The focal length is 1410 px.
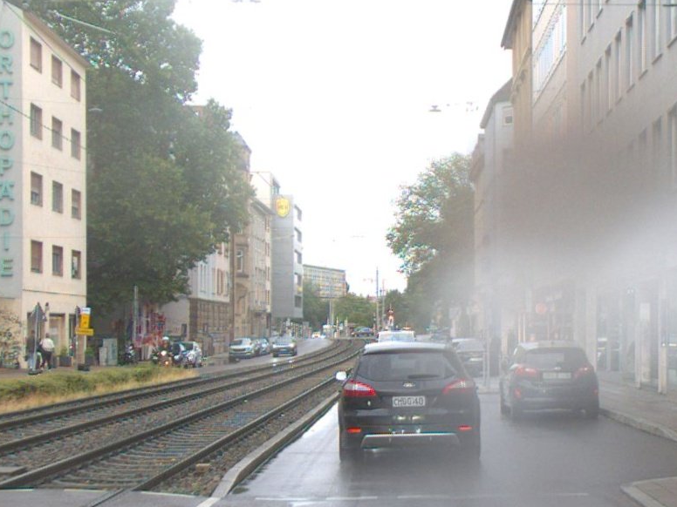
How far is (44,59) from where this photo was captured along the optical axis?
73.6m

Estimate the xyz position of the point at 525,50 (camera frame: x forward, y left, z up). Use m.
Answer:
(71.94, -9.54, 9.83)

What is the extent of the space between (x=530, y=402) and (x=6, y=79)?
48333 millimetres

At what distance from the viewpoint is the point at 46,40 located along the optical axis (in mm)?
74023

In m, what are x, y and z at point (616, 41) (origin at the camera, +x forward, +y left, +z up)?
(42.03, -8.32, 6.05)

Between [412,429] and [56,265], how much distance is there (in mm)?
60427

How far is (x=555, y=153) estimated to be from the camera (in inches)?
2234

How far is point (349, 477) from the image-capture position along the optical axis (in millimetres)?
14936

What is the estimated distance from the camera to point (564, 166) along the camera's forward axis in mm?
52612

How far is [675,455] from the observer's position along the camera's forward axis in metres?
16.9

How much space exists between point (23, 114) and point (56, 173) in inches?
254

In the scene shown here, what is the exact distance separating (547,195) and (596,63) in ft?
41.3

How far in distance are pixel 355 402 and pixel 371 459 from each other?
3.15 feet

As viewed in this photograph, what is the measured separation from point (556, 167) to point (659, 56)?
20.7 meters

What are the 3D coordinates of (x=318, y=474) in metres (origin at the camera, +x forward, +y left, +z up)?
(15.74, 0.22, -2.36)

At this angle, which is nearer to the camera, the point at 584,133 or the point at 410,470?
the point at 410,470

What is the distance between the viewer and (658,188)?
35009 millimetres

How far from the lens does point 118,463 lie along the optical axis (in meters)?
19.2

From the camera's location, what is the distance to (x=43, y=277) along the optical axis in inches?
2853
